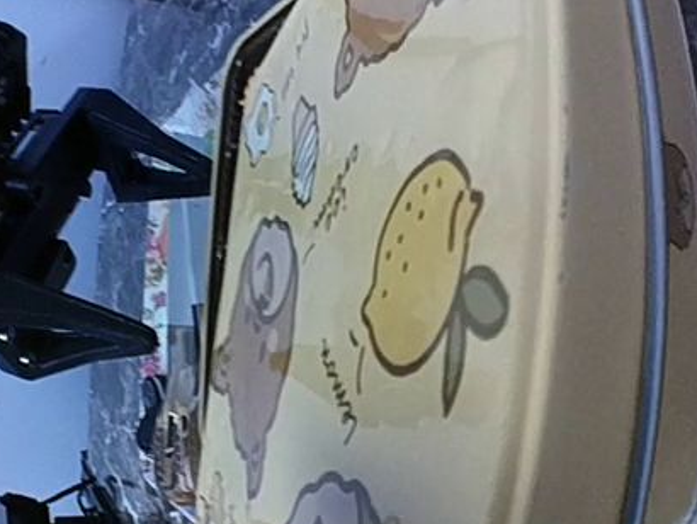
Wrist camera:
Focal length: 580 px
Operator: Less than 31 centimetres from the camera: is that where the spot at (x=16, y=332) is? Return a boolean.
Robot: True
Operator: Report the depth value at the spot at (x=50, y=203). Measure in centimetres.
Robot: 25.0 centimetres
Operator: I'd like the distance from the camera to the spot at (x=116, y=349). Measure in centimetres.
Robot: 22.5 centimetres
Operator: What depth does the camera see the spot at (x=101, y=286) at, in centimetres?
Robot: 70.4 centimetres
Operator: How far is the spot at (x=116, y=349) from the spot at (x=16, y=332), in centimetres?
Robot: 4.6 centimetres
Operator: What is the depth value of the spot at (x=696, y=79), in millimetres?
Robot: 131 millimetres
